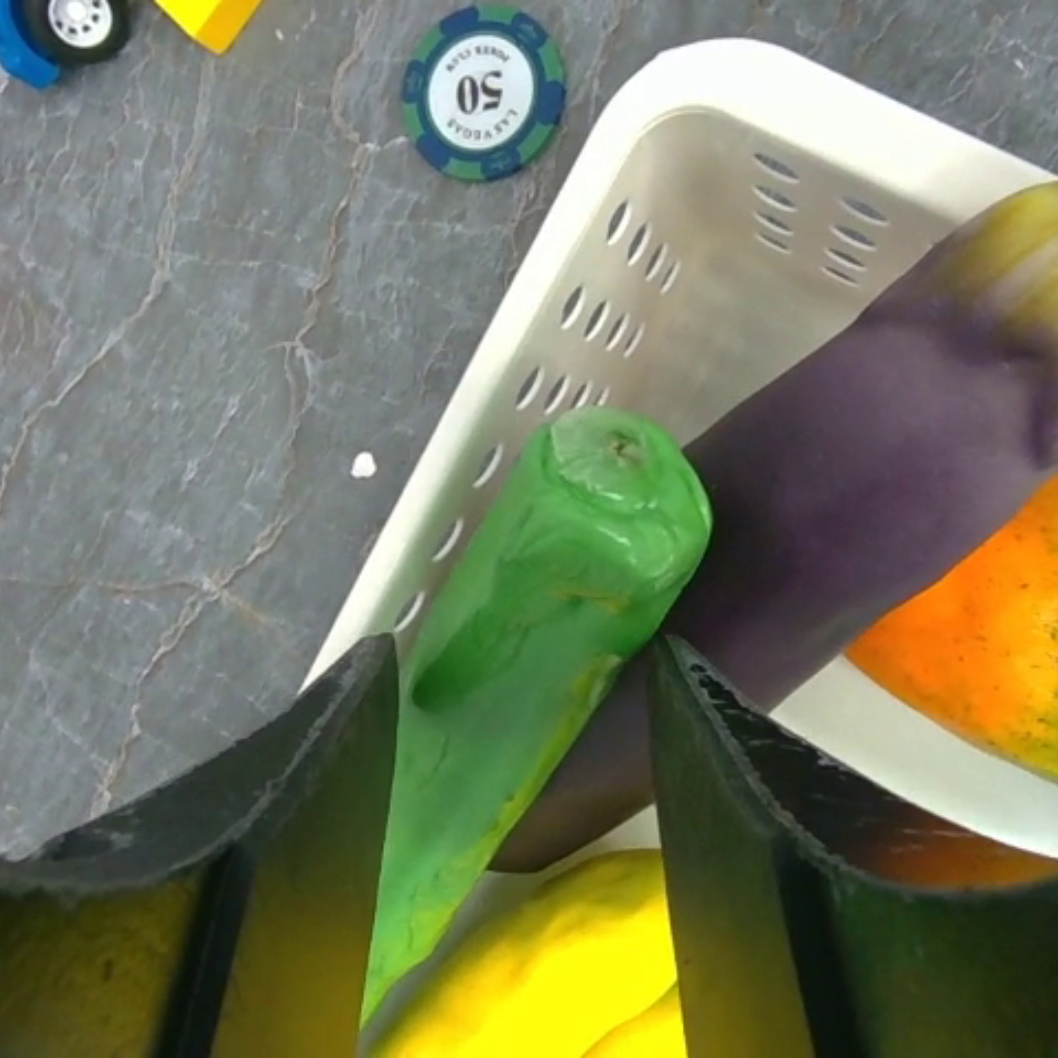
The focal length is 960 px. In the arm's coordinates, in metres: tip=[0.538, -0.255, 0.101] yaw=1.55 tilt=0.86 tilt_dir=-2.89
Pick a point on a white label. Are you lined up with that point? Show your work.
White label: at (483, 87)
Going straight down, the gripper lands at: (522, 650)
Error right in the image: about -0.031 m
Error up in the image: about 0.117 m
Image right, in the arm's axes = (cos(yaw), sin(yaw)) = (cos(1.55), sin(1.55)) = (0.021, 1.000)
Image up, in the arm's axes = (-sin(yaw), cos(yaw)) = (-1.000, 0.021)
Move = error right * image right + error up * image up = -0.031 * (0.021, 1.000) + 0.117 * (-1.000, 0.021) = (-0.118, -0.029) m
Target = tip + move = (0.538, -0.255) + (-0.118, -0.029) = (0.420, -0.284) m
Distance to move = sqrt((-0.118)^2 + (-0.029)^2) = 0.122 m
Lined up (within 0.02 m)? 0.122 >= 0.02, so no
